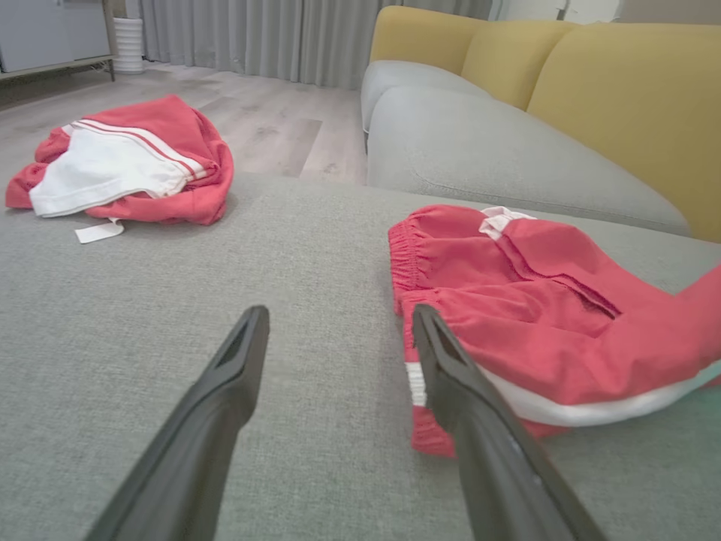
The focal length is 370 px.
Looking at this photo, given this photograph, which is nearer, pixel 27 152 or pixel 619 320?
pixel 619 320

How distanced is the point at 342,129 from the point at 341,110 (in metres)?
0.511

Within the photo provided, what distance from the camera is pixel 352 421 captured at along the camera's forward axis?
0.180 metres

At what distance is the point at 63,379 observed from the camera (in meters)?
0.172

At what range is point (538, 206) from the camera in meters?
0.631

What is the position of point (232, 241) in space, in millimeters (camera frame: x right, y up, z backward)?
(-102, 23, -289)

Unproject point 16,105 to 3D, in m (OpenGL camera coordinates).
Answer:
(-1.726, 0.835, -1.707)

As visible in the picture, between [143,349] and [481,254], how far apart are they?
0.748 ft

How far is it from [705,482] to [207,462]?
0.823 feet

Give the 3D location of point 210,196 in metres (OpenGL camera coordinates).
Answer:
(-0.128, 0.064, -0.310)

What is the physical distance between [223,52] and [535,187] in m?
3.599

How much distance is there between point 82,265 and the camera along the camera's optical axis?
0.797 feet

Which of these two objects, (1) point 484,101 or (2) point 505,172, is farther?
(1) point 484,101

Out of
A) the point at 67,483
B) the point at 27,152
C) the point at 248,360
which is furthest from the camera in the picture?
the point at 27,152

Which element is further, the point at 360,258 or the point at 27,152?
the point at 27,152

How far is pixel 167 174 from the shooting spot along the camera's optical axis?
1.027ft

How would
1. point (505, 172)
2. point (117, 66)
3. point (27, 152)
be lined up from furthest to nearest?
1. point (117, 66)
2. point (27, 152)
3. point (505, 172)

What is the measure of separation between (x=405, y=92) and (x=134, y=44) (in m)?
2.456

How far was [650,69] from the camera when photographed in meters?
0.920

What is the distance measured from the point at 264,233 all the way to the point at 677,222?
0.748 m

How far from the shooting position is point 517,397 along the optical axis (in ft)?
0.560

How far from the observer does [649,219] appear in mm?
655

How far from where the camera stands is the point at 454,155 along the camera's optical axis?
70.1cm
